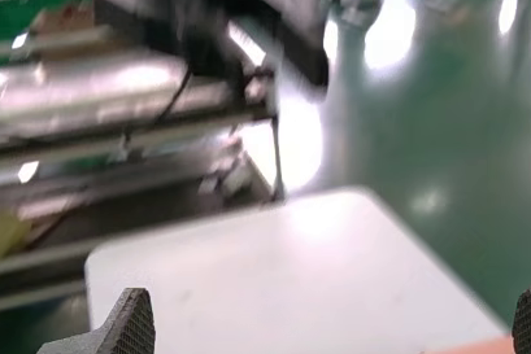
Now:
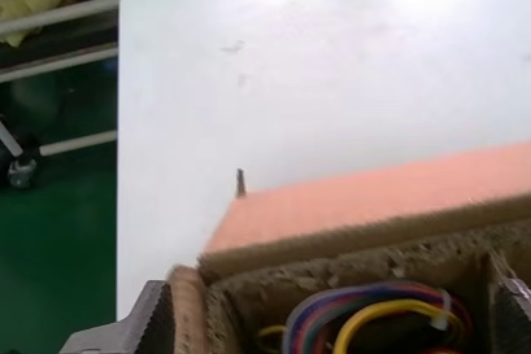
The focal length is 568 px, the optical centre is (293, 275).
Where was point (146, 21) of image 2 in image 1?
[109, 278]
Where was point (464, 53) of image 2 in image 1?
[354, 297]
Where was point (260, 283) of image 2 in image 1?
out of view
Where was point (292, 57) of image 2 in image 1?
[230, 303]
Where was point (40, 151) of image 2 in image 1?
out of view
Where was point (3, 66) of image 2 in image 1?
out of view
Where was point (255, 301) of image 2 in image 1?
out of view
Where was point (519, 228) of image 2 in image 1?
out of view
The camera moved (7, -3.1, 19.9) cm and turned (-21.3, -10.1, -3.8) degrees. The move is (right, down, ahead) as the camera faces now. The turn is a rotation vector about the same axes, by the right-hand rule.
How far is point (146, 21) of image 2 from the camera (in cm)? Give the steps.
Same point in image 1: (109, 278)
Lens distortion: small
Without the rotation = (109, 278) rotated by (21.3, 10.1, 3.8) degrees = (214, 51)
Parallax in x = 214 - 146 = 68 px
Pixels from centre = 214 - 293 = -79 px
Depth = (focal length * move right - pixels from centre * move ahead) / parallax = (568 * 7 - (-79) * 19.9) / 68 = (3976 - (-1572.1)) / 68 = 5548.1 / 68 = 81.6 cm
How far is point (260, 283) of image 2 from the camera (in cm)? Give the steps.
Same point in image 1: out of view, so can't triangulate
Depth by eye ≈ 21.0 cm
